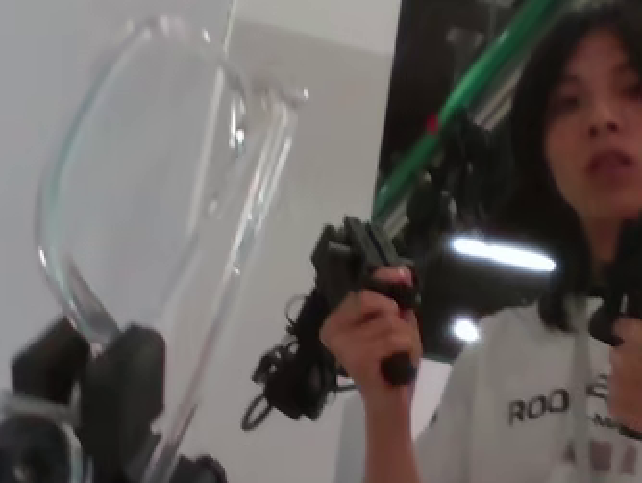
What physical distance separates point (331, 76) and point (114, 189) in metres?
1.28

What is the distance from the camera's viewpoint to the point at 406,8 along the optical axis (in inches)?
205.33

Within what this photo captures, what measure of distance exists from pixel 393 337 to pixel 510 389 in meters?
0.18

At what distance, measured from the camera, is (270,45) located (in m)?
2.03

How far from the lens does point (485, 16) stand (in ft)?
16.59

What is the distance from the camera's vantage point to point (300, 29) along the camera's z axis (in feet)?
6.73

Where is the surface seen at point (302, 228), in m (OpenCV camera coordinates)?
(-0.030, -0.022, 1.933)

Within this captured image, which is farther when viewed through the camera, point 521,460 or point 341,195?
point 341,195

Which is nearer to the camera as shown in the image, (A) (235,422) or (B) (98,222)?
(B) (98,222)

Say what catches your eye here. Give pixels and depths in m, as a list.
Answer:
- person [583, 364]: 1.015 m

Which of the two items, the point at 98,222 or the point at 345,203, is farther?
the point at 345,203

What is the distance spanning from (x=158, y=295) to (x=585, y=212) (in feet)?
1.65

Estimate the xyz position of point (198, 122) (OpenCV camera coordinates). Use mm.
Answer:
(-86, -84, 818)

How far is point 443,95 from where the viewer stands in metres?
5.71

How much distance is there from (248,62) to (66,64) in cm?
121.4

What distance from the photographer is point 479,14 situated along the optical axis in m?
5.06

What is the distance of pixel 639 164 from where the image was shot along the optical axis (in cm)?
108.5

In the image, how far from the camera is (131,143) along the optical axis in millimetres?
801
